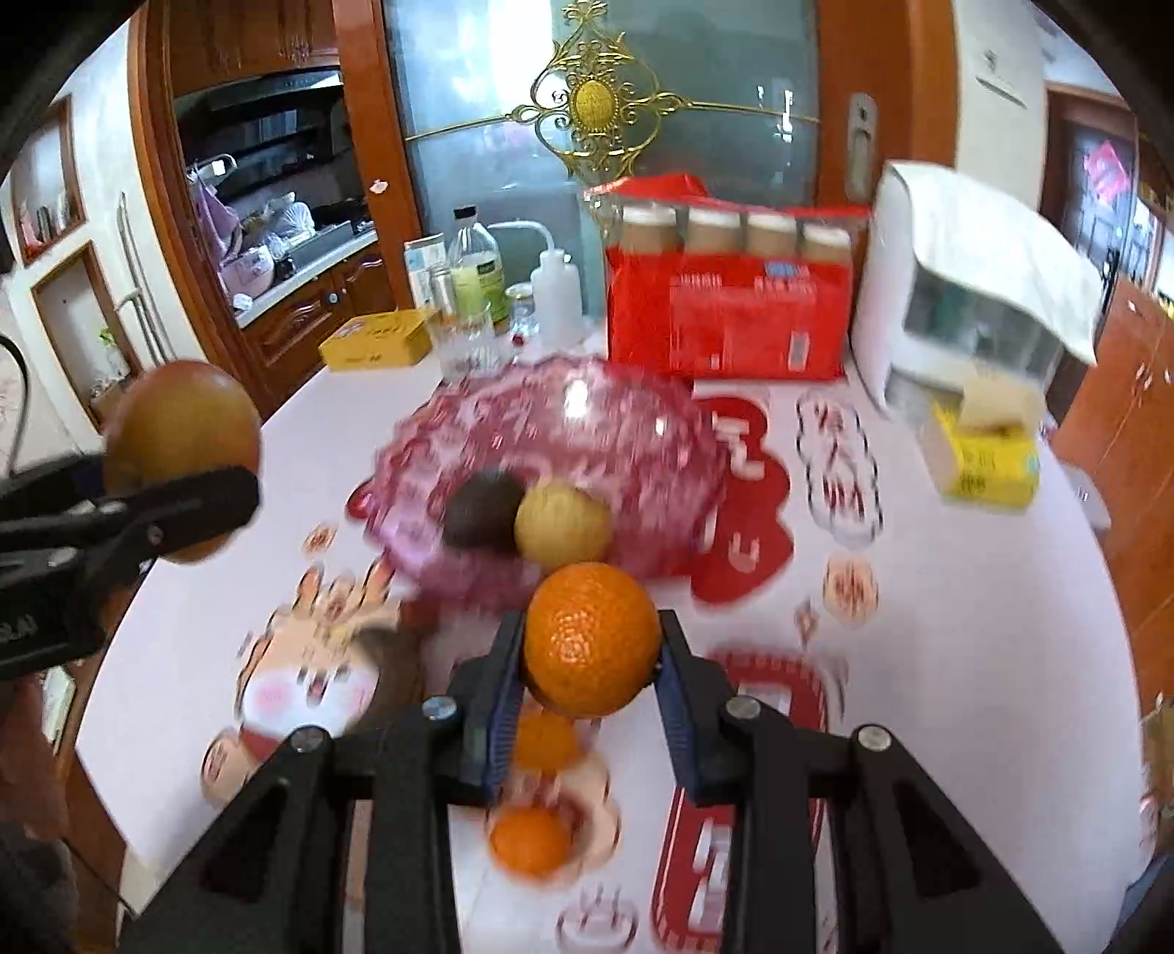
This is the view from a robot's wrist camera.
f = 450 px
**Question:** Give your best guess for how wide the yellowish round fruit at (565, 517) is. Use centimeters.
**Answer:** Looks like 6.7 cm.

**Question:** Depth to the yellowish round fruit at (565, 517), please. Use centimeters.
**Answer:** 28.7 cm or so.

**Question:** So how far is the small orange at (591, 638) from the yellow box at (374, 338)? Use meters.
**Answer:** Estimated: 0.626 m.

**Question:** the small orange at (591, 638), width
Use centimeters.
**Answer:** Close to 3.3 cm.

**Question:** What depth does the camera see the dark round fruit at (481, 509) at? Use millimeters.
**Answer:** Roughly 317 mm.

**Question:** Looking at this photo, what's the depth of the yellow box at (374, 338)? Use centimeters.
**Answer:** 56.7 cm from the camera.

